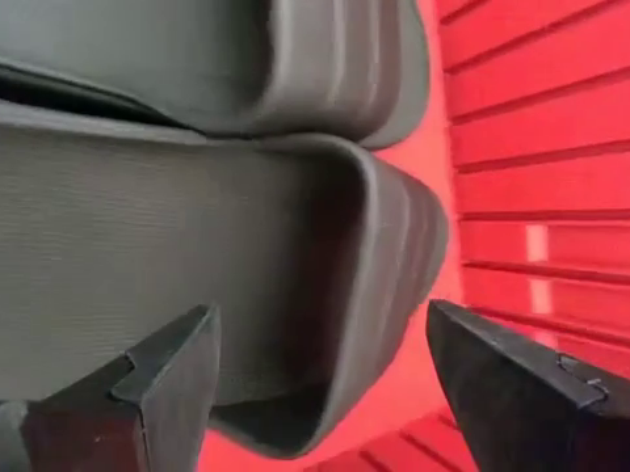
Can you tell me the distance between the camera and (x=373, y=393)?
0.885 feet

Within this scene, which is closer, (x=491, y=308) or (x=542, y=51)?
(x=542, y=51)

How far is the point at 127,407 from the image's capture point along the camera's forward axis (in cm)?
5.5

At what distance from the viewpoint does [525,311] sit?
0.881 ft

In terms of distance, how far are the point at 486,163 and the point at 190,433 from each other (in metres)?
0.249

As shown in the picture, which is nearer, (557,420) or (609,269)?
(557,420)

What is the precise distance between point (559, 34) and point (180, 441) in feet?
0.828

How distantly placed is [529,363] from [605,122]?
188mm

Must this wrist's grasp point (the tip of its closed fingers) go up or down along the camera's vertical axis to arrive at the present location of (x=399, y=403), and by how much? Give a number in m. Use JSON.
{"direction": "down", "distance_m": 0.090}

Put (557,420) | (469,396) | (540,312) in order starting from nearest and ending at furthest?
(557,420) < (469,396) < (540,312)

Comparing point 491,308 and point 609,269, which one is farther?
point 491,308

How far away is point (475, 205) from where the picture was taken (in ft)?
0.942

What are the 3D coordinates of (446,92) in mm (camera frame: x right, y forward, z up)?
(88, 291, 96)

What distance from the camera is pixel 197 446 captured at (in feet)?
0.278

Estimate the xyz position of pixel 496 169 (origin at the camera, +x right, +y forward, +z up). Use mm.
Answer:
(111, 269, 41)

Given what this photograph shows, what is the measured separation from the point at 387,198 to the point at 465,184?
177mm

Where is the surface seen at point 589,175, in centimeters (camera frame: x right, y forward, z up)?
(13.8, 22.3, 3.1)

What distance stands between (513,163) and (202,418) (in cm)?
23.5

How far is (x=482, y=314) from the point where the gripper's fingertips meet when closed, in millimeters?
221

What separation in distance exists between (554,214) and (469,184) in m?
0.060

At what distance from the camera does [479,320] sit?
0.308ft

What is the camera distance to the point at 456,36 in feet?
0.909

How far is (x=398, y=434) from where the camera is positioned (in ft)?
0.911

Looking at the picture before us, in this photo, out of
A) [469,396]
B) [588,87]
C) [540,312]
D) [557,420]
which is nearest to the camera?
[557,420]

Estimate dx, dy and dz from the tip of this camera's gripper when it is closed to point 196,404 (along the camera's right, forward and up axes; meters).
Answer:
(-0.026, -0.027, -0.014)

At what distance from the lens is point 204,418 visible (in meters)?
0.089

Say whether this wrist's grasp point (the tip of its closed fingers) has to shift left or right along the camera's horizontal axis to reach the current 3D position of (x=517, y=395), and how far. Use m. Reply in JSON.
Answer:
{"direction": "right", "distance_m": 0.032}
